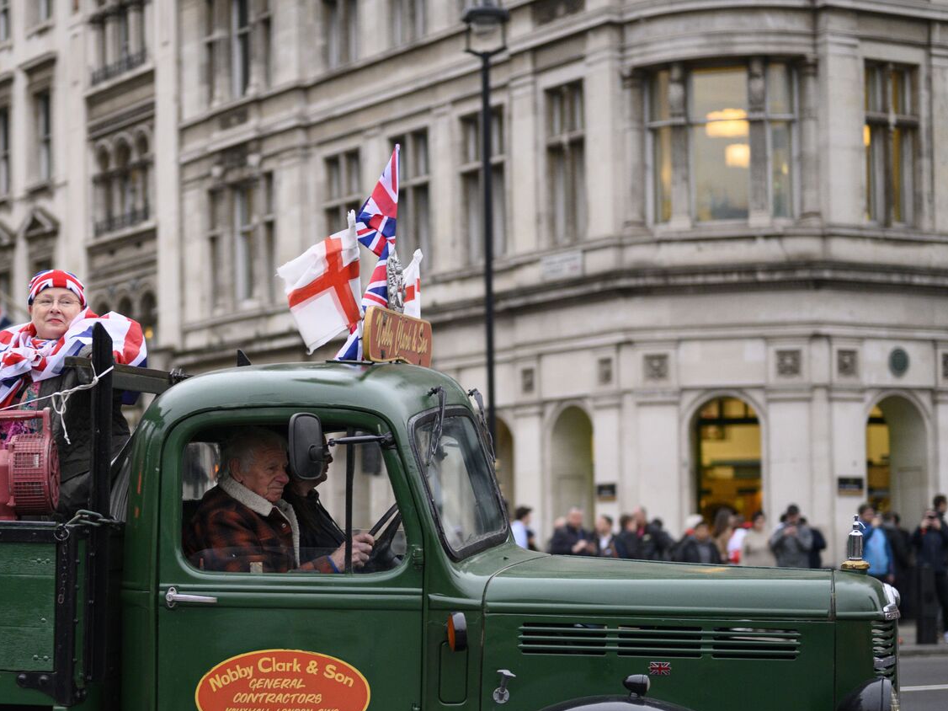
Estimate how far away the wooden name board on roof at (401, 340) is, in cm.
714.5
